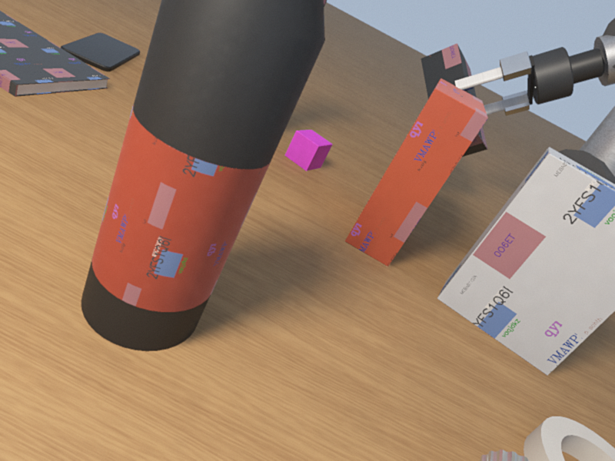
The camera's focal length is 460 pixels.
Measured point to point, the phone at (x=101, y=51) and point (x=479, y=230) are 72.5 cm apart.
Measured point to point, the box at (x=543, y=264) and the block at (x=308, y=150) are 37.0 cm apart.
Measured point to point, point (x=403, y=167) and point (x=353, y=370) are 24.6 cm apart.
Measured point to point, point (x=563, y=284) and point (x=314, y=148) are 38.9 cm apart.
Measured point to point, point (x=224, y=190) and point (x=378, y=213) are 32.8 cm apart.
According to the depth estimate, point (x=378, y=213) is 56.3 cm from the camera.
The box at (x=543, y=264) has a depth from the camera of 50.8 cm.
